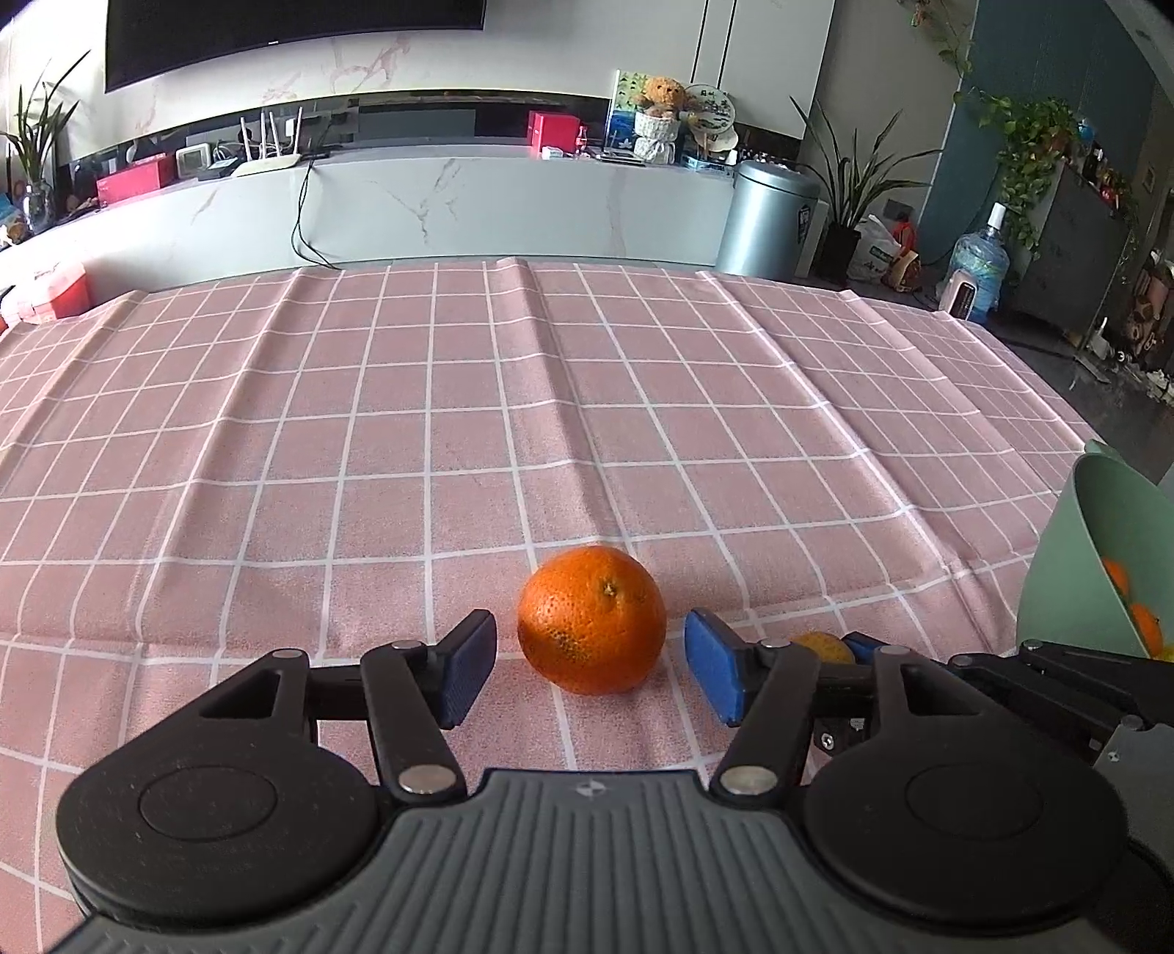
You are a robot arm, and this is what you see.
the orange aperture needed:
4.5 centimetres
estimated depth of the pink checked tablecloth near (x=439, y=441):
24.8 centimetres
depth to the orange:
15.0 centimetres
